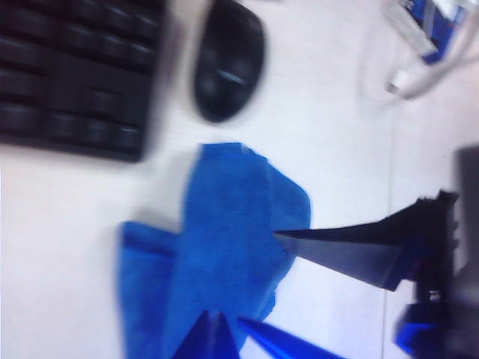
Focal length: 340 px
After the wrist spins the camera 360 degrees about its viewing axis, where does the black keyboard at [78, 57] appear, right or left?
left
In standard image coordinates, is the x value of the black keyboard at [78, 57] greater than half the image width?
no
